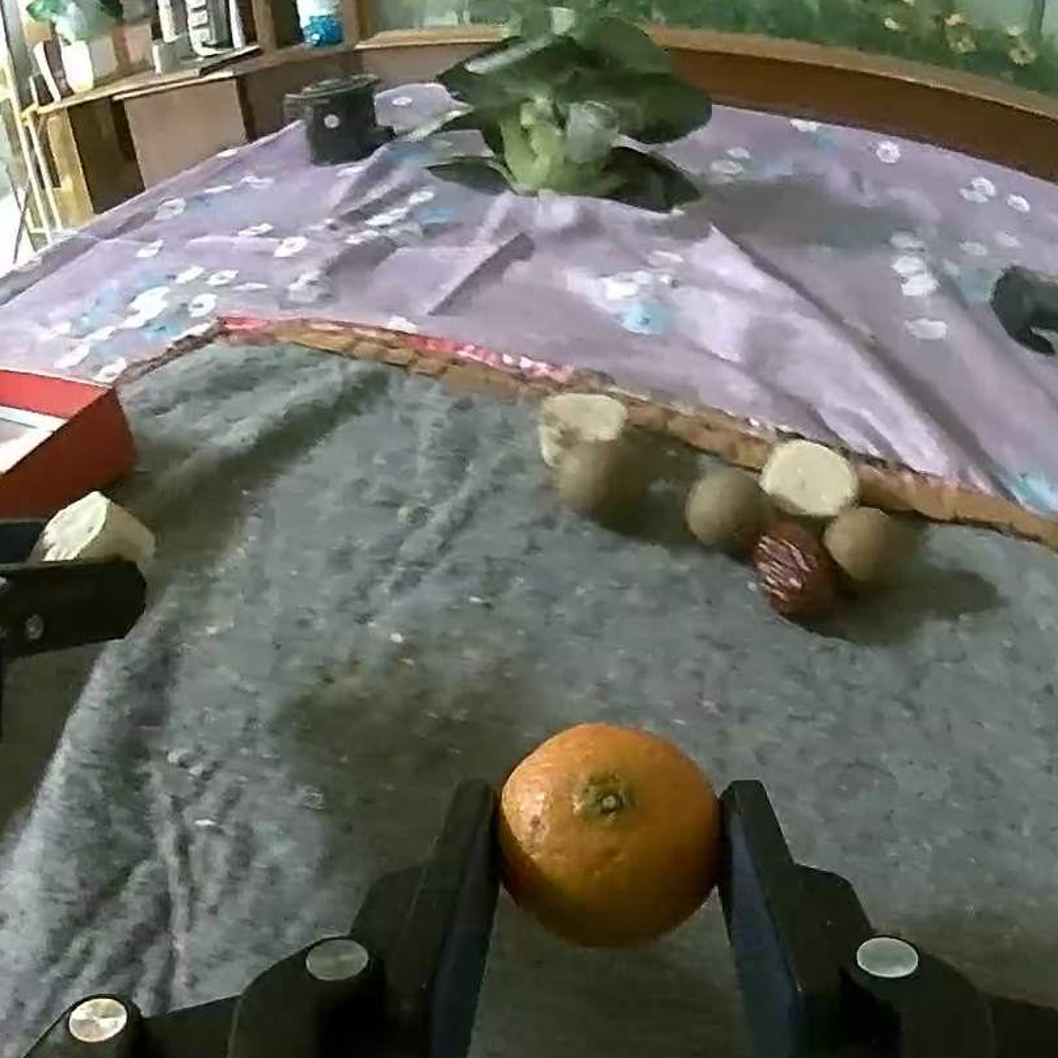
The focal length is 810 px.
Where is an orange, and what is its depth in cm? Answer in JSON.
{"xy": [610, 834], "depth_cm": 10.4}
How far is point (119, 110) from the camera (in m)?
1.603
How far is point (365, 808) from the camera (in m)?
0.171
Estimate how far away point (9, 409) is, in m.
0.286
